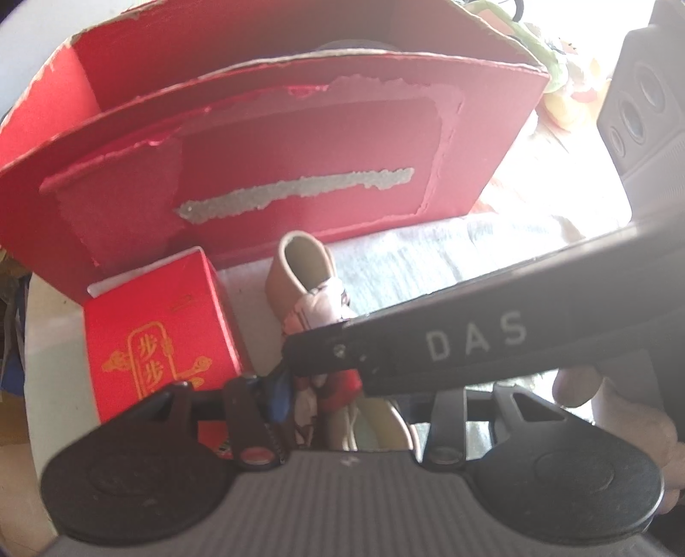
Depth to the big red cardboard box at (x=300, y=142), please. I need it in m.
0.117

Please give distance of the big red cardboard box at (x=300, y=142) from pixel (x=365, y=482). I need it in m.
0.117

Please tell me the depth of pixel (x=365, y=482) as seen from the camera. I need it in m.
0.053

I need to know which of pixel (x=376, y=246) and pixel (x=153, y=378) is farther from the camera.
pixel (x=376, y=246)

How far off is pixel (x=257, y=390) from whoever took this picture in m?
0.095

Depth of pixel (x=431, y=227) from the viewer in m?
0.211

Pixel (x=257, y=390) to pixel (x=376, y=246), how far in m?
0.131

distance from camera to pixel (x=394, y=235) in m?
0.206

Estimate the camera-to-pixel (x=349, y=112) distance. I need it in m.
0.111

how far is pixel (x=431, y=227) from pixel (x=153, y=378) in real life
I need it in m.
0.189

